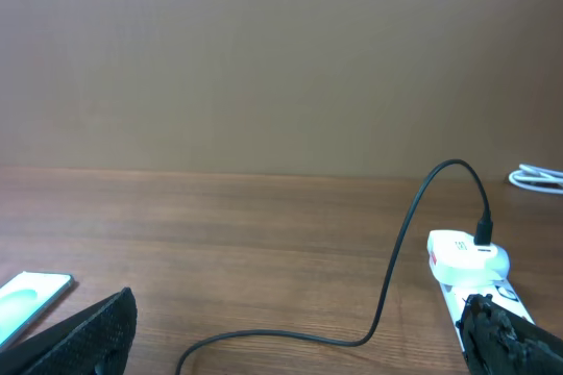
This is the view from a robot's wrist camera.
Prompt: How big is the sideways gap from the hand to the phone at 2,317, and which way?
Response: left by 0.293 m

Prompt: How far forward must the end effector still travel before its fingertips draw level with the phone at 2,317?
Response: around 0.173 m

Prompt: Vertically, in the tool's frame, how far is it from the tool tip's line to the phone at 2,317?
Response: down by 0.183 m

